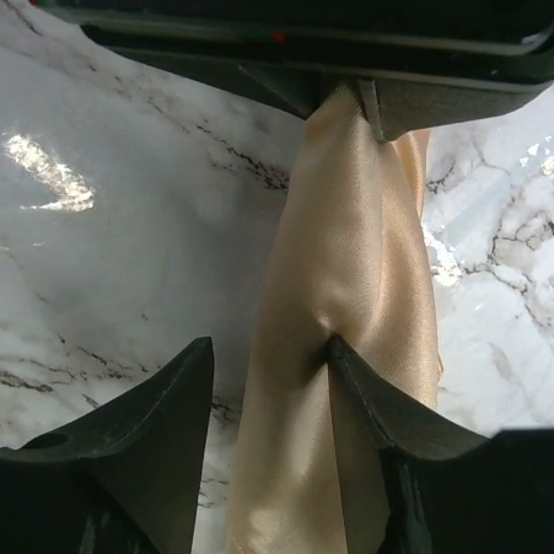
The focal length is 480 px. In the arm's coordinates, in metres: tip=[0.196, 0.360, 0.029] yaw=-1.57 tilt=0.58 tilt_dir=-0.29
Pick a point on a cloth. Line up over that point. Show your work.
Cloth: pixel (348, 273)
Where the gripper would land: (269, 351)
Error right in the picture: about 0.020 m
Error up in the picture: about 0.028 m
Picture right, in the arm's axes = (cos(yaw), sin(yaw)) = (cos(-1.57), sin(-1.57)) = (0.001, -1.000)
Picture up, in the arm's axes = (-sin(yaw), cos(yaw)) = (1.000, 0.001)
Move = error right * picture right + error up * picture up = 0.020 * (0.001, -1.000) + 0.028 * (1.000, 0.001) = (0.028, -0.020) m
New position = tip + move = (0.196, 0.360) + (0.028, -0.020) = (0.224, 0.340) m
Length of the move = sqrt(0.028^2 + (-0.020)^2) = 0.034 m
Lined up before moving (within 0.02 m)? 0.034 >= 0.02, so no
